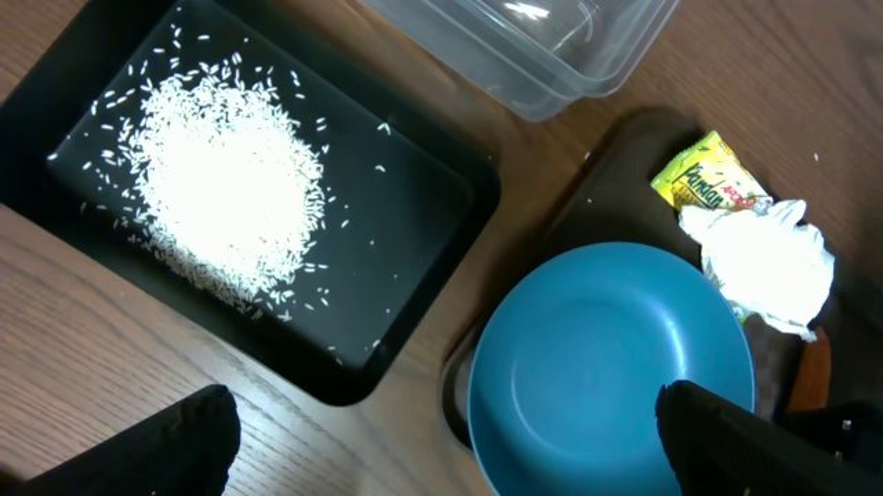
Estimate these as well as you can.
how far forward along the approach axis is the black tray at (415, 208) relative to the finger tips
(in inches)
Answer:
The remaining forward travel before the fingers are even with the black tray at (415, 208) is 9.2 in.
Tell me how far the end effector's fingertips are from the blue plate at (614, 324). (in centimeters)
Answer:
Straight-line range from the fingertips to the blue plate at (614, 324): 27.8 cm.
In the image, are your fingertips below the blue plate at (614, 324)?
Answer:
Yes.
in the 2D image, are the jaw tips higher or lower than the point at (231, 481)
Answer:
In the 2D image, the jaw tips appear higher than the point at (231, 481).
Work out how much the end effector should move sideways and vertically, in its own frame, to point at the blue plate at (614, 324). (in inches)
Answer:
The alignment correction needed for the blue plate at (614, 324) in the gripper's frame is 5.1 in right and 5.1 in down.
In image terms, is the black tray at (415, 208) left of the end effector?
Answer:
Yes.
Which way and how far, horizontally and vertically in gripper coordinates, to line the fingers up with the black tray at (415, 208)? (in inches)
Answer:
In the gripper frame, pointing the fingers straight at the black tray at (415, 208) calls for a shift of 0.8 in left and 1.8 in down.
